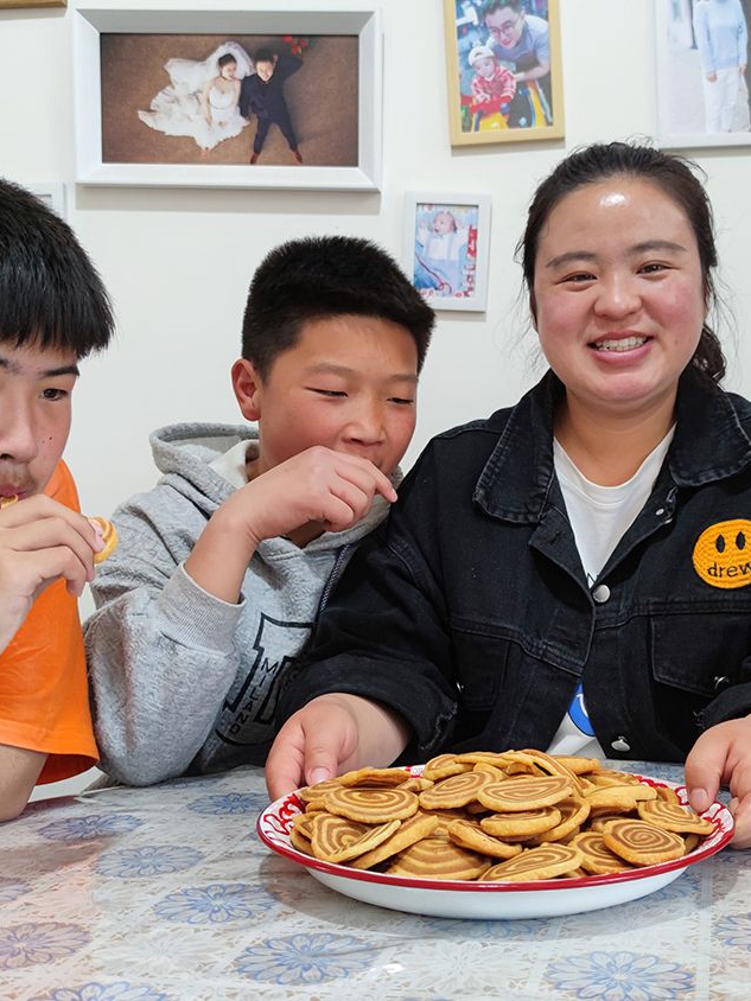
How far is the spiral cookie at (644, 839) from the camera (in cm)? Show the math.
Edges: (602, 827), (679, 858)
Actual size ≈ 5.3 cm
Apparent size = √((679 - 602)² + (858 - 827)²) = 83 px
Focal length ≈ 1220 px
Distance = focal length · actual size / apparent size = 1220 · 5.3 / 83 = 77.9 cm
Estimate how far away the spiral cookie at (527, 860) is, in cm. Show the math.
Edges: (484, 874), (582, 859)
Actual size ≈ 6.0 cm
Apparent size = √((582 - 484)² + (874 - 859)²) = 99 px
Distance = focal length · actual size / apparent size = 1220 · 6.0 / 99 = 73.9 cm
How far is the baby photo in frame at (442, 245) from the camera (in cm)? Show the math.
Edges: (447, 193), (447, 311)
Actual size ≈ 18.4 cm
Apparent size = 311 - 193 = 118 px
Distance = focal length · actual size / apparent size = 1220 · 18.4 / 118 = 190.2 cm
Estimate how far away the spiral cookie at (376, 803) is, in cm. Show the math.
Edges: (323, 805), (418, 807)
Actual size ≈ 6.3 cm
Apparent size = √((418 - 323)² + (807 - 805)²) = 95 px
Distance = focal length · actual size / apparent size = 1220 · 6.3 / 95 = 80.9 cm
